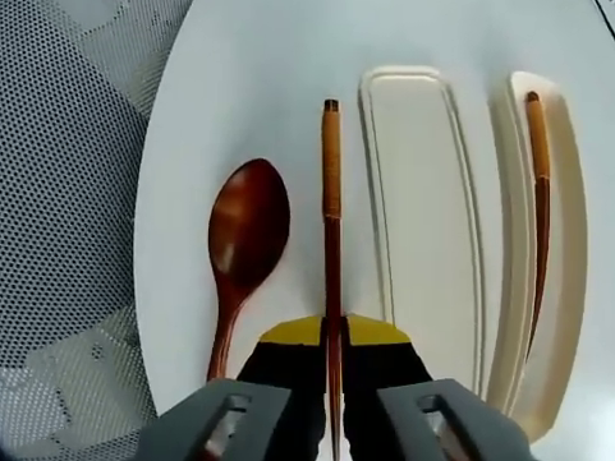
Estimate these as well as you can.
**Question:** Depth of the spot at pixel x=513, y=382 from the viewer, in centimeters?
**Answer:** 10.0 cm

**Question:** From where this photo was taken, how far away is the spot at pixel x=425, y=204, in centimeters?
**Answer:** 12.7 cm

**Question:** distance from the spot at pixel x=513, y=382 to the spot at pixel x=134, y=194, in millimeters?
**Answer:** 268 mm

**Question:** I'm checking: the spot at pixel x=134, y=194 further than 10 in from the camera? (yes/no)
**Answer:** No

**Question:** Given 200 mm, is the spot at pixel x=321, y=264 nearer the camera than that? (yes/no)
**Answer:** Yes

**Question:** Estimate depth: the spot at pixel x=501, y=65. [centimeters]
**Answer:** 12.6 cm

